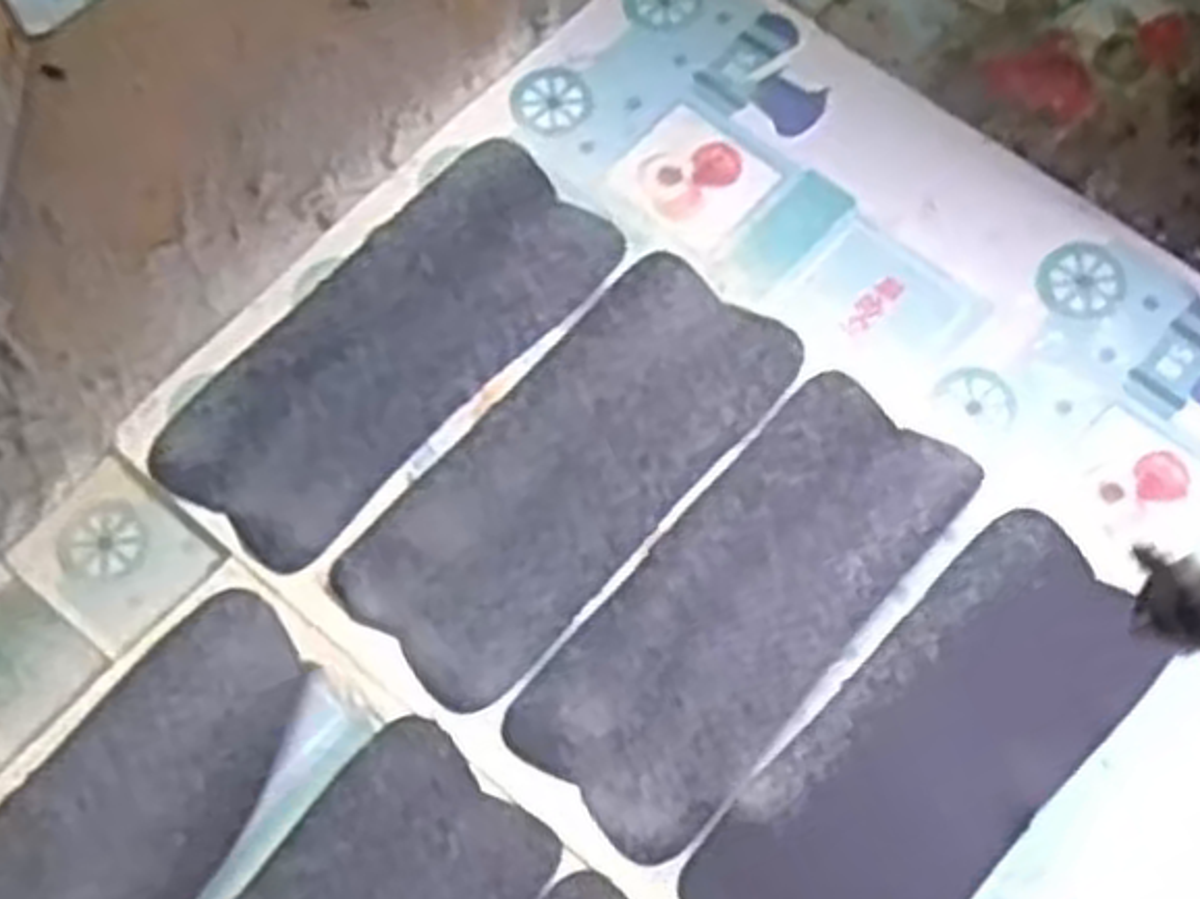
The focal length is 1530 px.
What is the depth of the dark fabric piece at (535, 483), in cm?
70.2
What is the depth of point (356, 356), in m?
0.717
